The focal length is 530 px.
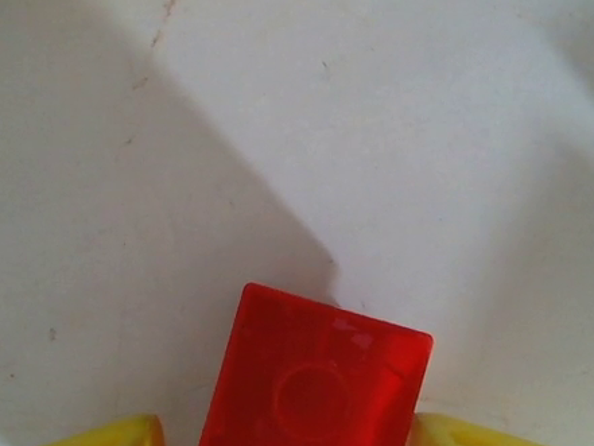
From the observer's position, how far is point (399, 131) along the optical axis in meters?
0.112

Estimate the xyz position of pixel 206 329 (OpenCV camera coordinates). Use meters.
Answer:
(-0.018, 0.021, 0.105)

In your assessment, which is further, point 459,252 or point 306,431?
point 459,252

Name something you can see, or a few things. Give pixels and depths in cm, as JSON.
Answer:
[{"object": "red rectangular plastic brick", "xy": [314, 365], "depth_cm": 8.3}]

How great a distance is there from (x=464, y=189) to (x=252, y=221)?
45mm

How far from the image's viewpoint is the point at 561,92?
116mm

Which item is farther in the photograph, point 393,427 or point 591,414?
point 591,414

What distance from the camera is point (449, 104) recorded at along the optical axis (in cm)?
11.4

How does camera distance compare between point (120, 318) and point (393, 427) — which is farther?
point (120, 318)

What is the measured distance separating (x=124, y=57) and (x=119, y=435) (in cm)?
7.4

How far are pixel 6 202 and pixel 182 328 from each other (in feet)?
0.144

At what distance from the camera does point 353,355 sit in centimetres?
8.4

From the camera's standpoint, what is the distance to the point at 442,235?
0.111 m

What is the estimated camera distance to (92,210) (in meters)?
0.106

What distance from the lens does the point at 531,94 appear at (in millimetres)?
115

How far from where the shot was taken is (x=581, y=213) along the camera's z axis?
0.373ft

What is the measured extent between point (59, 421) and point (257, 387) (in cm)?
4.6

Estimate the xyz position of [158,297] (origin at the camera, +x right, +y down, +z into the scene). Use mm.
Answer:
(-28, 15, 105)
